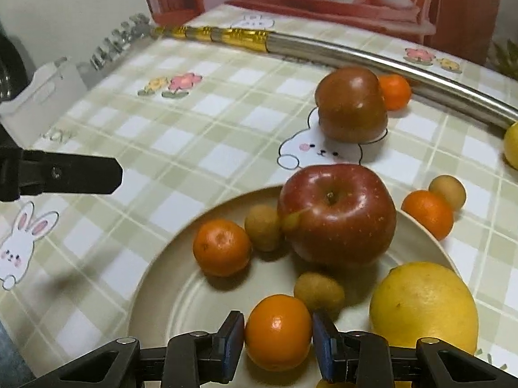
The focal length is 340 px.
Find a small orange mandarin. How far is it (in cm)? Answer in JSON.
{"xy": [277, 332], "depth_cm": 14.1}
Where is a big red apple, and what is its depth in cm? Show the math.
Pixel: (337, 214)
Edge pixels: (281, 219), (395, 211)
Span in the image = √((395 - 281)² + (219 - 211)²) = 114 px
Actual span ≈ 6.1 cm
Distance from the camera = focal length × actual span / span in the image = 340 × 6.1 / 114 = 18.2 cm
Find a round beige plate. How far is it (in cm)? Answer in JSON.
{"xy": [169, 277], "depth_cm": 20.7}
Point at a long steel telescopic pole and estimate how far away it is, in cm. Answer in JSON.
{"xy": [450, 82], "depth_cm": 27.8}
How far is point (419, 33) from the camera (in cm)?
52.0
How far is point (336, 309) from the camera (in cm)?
18.4
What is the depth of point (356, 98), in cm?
23.4
